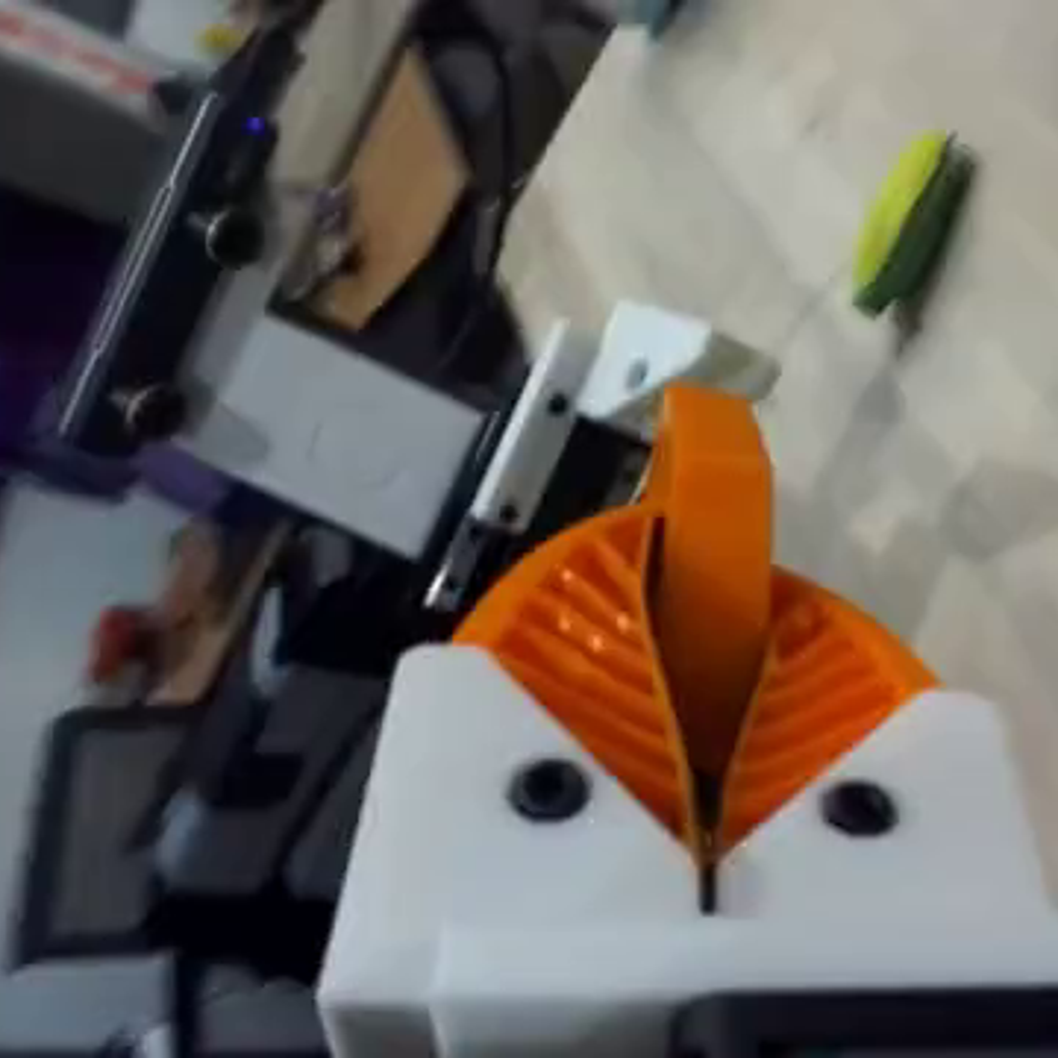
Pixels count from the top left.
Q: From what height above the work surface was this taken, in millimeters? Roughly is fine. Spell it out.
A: Three hundred thirty-one millimetres
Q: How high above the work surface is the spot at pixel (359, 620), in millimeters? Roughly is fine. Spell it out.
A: One hundred seventy-four millimetres
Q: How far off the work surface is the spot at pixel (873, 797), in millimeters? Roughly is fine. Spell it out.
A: Two hundred forty-four millimetres
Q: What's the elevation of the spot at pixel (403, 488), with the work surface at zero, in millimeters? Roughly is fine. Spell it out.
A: Two hundred five millimetres
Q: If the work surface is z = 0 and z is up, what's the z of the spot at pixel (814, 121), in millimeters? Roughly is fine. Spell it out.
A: Zero millimetres
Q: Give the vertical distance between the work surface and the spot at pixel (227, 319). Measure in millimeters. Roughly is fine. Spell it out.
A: Two hundred seventy-two millimetres
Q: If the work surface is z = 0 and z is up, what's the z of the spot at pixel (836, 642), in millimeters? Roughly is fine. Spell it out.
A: Two hundred thirty-one millimetres
